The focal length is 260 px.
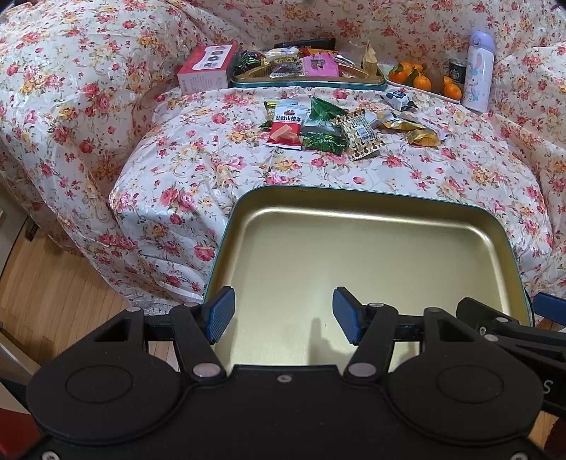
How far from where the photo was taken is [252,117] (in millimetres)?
397

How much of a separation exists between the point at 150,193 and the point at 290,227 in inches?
7.64

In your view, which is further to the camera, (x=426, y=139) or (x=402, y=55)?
(x=402, y=55)

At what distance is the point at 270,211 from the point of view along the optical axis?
0.958 feet

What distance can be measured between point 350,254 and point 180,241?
21.3 centimetres

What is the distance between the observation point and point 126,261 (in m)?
0.400

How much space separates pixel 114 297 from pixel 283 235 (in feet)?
2.957

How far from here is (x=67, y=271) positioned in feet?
2.921

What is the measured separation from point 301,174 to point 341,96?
0.718 feet

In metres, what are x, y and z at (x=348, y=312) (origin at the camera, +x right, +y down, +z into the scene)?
(0.027, 0.035, 0.108)

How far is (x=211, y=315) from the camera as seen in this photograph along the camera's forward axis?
0.331 ft

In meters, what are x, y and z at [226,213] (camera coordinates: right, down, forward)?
(-0.068, -0.020, 0.295)

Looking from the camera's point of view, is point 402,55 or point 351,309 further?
point 402,55

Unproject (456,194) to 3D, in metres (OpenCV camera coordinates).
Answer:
(0.230, -0.049, 0.300)

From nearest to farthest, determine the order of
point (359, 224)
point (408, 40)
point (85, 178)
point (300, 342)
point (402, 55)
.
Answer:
point (300, 342), point (359, 224), point (85, 178), point (408, 40), point (402, 55)

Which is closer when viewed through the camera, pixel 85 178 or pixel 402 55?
pixel 85 178

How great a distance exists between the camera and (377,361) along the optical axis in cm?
6.2

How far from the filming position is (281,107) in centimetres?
36.8

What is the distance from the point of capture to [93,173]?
13.89 inches

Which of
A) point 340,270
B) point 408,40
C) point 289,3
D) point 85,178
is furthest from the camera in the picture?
point 408,40

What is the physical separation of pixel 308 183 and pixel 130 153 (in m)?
0.328

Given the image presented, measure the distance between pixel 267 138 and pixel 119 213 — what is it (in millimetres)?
238

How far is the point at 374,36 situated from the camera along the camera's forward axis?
0.472 metres
